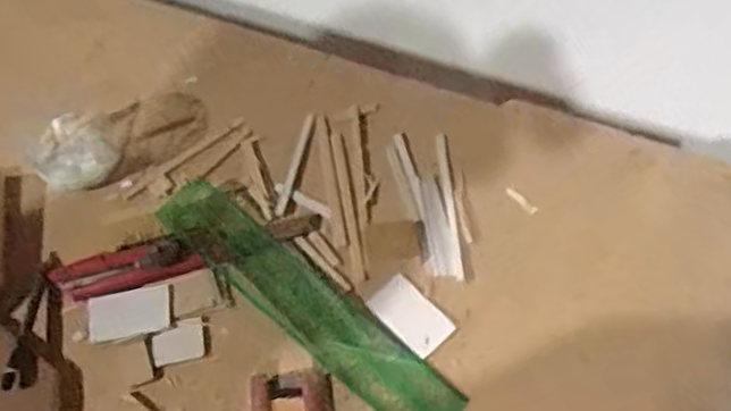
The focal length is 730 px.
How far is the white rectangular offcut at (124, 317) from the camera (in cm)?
49.6
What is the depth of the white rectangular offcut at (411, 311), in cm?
49.5
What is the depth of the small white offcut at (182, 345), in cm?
48.7
